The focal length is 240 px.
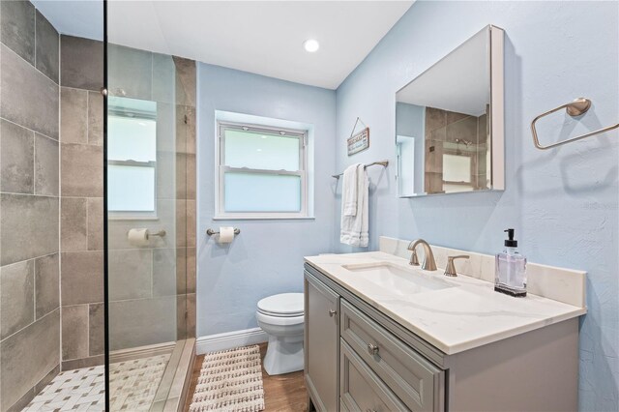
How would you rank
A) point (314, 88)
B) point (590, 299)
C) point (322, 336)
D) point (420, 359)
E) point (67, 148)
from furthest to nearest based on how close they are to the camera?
point (314, 88) > point (67, 148) > point (322, 336) > point (590, 299) > point (420, 359)

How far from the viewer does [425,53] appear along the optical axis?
1.26 meters

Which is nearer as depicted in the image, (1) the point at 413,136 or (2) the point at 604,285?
(2) the point at 604,285

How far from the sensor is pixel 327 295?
1063 millimetres

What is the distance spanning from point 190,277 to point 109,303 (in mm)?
1063

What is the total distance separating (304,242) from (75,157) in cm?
174

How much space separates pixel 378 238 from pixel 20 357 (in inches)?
85.0

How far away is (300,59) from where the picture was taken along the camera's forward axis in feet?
5.88

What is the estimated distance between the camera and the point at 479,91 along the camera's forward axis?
95 centimetres

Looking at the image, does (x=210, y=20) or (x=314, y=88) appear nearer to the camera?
(x=210, y=20)

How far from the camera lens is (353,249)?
1923 mm

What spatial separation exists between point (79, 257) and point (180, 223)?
68 centimetres

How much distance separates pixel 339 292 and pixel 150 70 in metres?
1.53

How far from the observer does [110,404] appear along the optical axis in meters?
0.90

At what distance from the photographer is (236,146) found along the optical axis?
83.4 inches

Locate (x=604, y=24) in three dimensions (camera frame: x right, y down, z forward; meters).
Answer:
(0.81, -0.50, 0.66)

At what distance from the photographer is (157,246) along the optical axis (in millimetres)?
1387

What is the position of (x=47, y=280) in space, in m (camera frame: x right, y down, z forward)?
(-1.64, 0.47, 1.52)

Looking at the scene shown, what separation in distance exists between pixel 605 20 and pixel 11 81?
2.47 metres

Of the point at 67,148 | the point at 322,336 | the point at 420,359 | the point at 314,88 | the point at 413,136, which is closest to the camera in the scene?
the point at 420,359

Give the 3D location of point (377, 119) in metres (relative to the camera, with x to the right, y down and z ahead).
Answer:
(0.46, -0.59, 1.64)

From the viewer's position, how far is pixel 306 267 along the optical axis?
1.33m

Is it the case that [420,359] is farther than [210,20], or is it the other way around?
[210,20]
